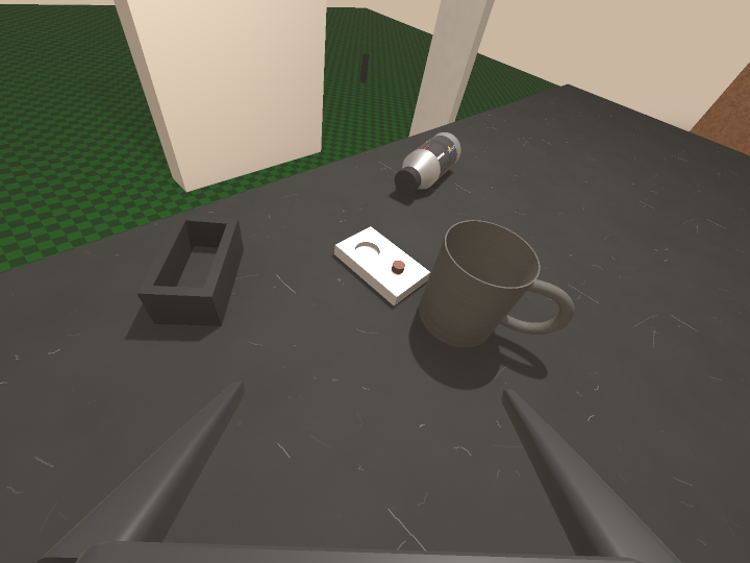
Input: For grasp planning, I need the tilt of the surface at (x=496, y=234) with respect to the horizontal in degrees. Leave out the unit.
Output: 89
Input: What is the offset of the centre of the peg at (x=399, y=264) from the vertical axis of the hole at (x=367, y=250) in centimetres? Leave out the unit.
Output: 3.6
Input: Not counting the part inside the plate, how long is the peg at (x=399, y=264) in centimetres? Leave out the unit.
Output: 0.7
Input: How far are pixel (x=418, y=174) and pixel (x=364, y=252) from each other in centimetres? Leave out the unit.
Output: 13.2
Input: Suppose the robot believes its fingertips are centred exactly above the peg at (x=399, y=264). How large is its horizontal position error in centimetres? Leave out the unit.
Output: 16.8
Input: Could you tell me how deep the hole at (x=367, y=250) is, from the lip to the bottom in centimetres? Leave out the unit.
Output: 0.6
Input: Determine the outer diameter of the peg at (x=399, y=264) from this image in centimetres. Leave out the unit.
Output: 1.2
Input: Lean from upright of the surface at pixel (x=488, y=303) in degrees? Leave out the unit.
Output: 1
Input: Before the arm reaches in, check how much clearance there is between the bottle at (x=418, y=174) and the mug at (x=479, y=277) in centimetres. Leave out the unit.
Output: 13.3
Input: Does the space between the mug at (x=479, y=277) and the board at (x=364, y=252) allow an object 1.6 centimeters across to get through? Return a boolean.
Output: False
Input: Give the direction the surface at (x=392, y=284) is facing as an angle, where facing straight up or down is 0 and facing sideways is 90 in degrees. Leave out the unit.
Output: 1
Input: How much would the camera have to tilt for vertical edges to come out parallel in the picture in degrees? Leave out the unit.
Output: 47
